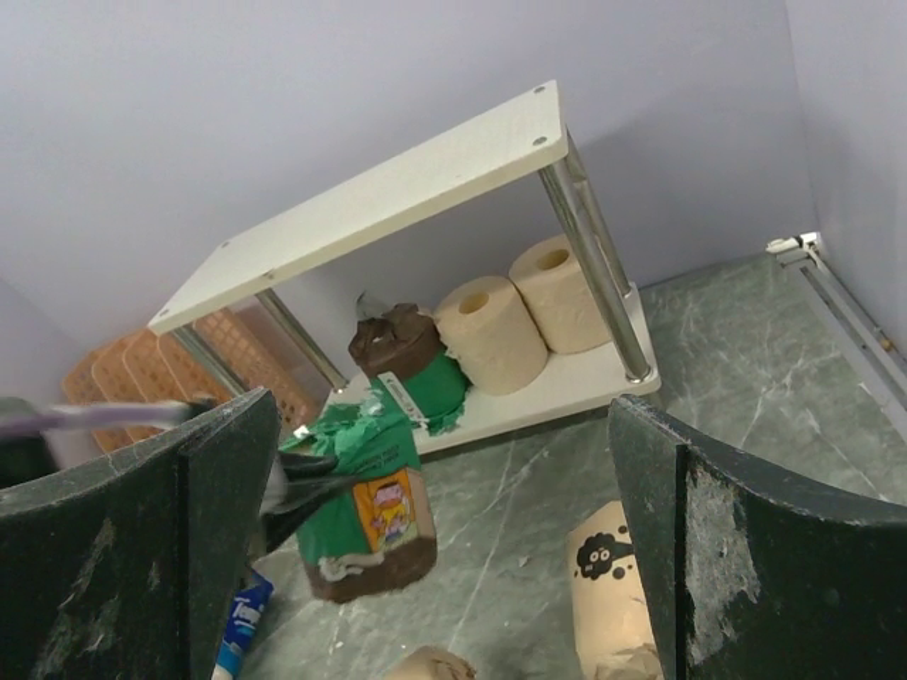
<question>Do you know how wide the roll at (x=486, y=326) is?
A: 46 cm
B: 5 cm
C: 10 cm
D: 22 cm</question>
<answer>C</answer>
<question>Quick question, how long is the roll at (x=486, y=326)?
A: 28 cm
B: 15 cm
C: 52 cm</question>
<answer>B</answer>
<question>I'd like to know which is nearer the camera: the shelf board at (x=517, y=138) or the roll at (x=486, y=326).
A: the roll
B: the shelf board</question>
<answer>B</answer>
